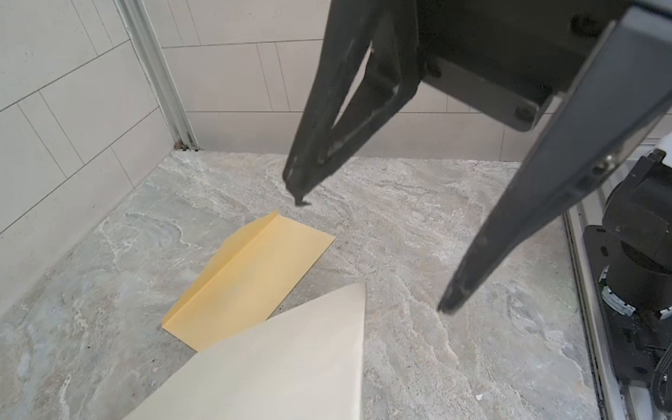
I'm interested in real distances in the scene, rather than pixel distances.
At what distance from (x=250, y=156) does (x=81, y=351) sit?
403 millimetres

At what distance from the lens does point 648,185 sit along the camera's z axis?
0.324 metres

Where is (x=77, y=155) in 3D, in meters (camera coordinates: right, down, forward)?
(-0.419, -0.083, 0.665)

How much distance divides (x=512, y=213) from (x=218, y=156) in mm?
739

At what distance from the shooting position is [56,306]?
543 mm

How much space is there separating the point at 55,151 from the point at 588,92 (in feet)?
2.401

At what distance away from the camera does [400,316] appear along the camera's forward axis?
44.8 centimetres

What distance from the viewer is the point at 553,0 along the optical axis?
105 mm

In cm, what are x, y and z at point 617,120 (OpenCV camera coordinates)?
(6.6, -1.9, 9.1)

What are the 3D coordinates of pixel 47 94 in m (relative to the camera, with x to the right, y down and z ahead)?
(-0.431, -0.162, 0.618)

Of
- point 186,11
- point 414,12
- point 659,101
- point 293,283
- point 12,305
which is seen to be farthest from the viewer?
point 186,11

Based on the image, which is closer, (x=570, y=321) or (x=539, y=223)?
(x=539, y=223)

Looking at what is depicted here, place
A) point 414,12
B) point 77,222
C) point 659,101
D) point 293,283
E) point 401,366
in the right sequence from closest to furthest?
point 659,101 → point 414,12 → point 401,366 → point 293,283 → point 77,222

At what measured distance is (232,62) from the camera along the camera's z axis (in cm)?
75.3

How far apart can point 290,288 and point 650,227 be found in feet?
1.243

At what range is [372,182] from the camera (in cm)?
64.7

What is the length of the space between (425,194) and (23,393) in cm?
55.3

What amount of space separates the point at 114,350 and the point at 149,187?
331mm

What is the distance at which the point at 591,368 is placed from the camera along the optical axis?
38.0cm

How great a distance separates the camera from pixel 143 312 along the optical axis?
51.3cm

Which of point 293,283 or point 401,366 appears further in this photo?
point 293,283

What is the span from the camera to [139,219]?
0.664 meters

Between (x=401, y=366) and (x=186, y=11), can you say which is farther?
(x=186, y=11)
